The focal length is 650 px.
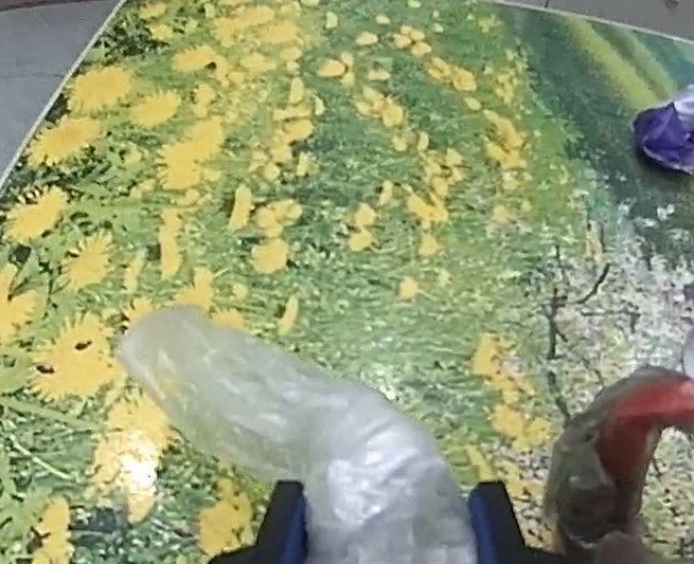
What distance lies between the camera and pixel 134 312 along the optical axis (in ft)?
0.592

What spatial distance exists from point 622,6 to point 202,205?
131.6 cm

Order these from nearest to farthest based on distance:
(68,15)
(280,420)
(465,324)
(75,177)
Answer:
(280,420), (465,324), (75,177), (68,15)

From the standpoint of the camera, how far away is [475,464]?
0.503 feet

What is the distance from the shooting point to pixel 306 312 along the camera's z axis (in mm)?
185

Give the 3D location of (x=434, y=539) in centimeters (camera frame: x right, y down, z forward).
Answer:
(1.5, 4.4, 10.5)

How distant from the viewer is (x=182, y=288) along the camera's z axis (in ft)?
0.619

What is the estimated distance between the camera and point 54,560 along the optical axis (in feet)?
0.411

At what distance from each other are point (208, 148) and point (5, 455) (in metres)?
0.140

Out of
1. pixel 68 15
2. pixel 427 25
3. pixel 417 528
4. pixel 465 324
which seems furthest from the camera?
pixel 68 15

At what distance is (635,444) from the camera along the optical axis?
106 mm

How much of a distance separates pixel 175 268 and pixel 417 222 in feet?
0.268

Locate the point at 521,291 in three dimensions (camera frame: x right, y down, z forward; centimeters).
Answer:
(5.5, 0.3, 19.9)

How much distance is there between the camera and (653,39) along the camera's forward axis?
1.297 ft

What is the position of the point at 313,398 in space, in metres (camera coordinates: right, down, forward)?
(-0.007, 0.024, 0.134)

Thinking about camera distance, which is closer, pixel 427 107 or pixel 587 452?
pixel 587 452

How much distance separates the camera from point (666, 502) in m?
0.147

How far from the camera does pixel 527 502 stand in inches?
5.76

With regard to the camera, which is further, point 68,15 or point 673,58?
point 68,15

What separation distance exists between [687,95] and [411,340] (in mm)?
193

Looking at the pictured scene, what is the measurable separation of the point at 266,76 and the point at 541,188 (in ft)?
0.441

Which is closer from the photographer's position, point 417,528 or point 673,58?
point 417,528

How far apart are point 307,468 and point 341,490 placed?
1.2 centimetres
